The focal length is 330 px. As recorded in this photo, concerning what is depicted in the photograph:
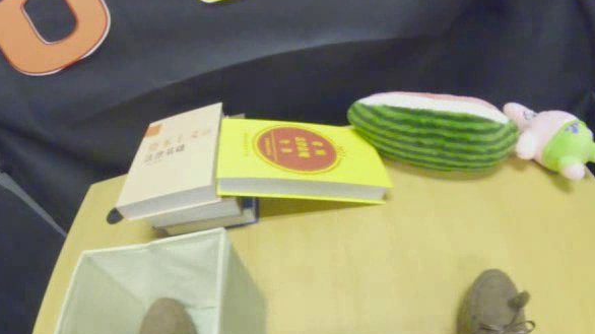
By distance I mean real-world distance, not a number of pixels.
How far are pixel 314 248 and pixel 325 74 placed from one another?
456mm

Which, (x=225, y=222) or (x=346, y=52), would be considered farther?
(x=346, y=52)

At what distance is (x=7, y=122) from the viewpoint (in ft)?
2.089

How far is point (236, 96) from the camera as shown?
2.410 ft

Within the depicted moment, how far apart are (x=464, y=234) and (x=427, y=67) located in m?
0.489

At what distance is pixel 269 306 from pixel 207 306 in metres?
0.087

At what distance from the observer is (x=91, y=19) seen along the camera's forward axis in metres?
0.562

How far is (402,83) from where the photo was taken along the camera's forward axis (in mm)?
761

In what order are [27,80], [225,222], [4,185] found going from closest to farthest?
[225,222], [27,80], [4,185]

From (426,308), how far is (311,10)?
65.0 centimetres

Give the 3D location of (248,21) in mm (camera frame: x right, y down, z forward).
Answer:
(-82, -358, 638)

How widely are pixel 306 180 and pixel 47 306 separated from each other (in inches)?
21.87

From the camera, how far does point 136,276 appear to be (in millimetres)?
346

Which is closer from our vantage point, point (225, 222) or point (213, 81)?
point (225, 222)

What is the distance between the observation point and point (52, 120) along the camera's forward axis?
0.672m

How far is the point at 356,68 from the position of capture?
28.62 inches

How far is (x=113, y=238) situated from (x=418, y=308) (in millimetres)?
574

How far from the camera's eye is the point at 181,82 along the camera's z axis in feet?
2.270

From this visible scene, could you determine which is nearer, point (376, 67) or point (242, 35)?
point (242, 35)

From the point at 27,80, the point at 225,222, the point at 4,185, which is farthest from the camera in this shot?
the point at 4,185

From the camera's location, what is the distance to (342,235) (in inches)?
19.30

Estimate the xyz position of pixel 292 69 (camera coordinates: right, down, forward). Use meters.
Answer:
(-0.001, -0.250, 0.714)

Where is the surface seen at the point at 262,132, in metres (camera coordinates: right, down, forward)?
(-0.058, -0.070, 0.574)
